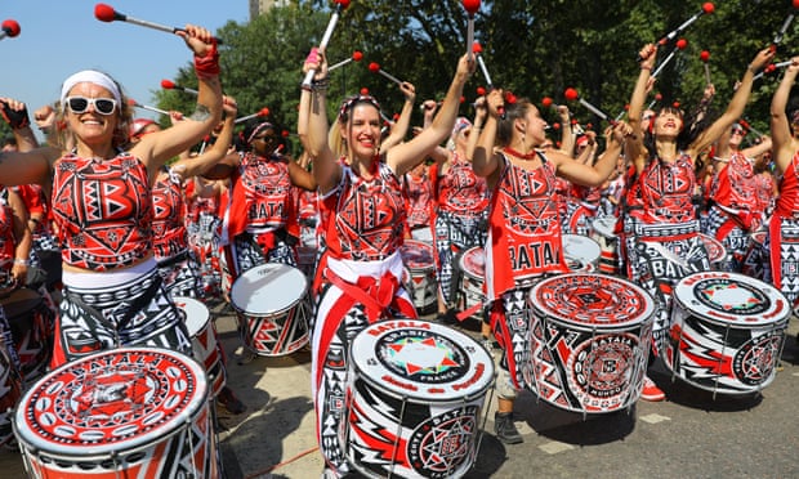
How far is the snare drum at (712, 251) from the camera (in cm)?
547.3
